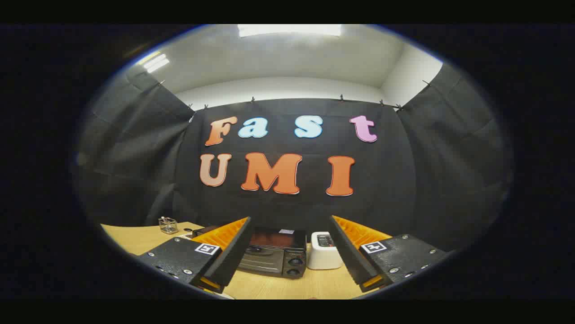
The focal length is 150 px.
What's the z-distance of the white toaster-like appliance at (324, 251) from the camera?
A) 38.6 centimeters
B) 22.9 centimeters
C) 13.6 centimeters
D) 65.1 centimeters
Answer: A) 38.6 centimeters
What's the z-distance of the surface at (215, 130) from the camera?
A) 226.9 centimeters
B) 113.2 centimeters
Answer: B) 113.2 centimeters
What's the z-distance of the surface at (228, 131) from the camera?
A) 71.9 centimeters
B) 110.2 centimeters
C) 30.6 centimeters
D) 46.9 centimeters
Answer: B) 110.2 centimeters
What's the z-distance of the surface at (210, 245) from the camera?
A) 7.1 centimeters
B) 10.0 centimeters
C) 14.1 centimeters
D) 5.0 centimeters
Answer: A) 7.1 centimeters
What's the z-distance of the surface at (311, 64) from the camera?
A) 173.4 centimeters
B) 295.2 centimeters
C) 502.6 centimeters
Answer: A) 173.4 centimeters
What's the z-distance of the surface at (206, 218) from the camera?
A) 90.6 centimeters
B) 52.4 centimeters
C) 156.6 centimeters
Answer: A) 90.6 centimeters
